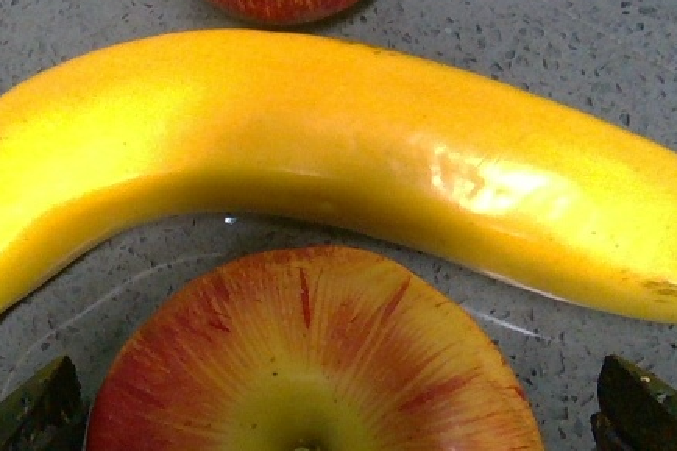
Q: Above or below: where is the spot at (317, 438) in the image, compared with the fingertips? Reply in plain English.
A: The spot at (317, 438) appears below the fingertips in the image.
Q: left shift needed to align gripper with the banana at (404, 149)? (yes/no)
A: no
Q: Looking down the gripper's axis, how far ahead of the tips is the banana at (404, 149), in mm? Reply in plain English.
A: The forward offset of the banana at (404, 149) from the gripper's fingertips along the gripper's pointing direction is 37 mm.
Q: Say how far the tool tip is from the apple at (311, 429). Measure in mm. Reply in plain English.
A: The apple at (311, 429) is located 21 mm from the end effector's fingertips.
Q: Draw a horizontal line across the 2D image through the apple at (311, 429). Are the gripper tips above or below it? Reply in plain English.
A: In the 2D image, the gripper tips are above the apple at (311, 429).
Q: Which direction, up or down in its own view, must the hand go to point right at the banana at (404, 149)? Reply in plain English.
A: For the fingers to point right at the banana at (404, 149), the wrist-cam view says move up.
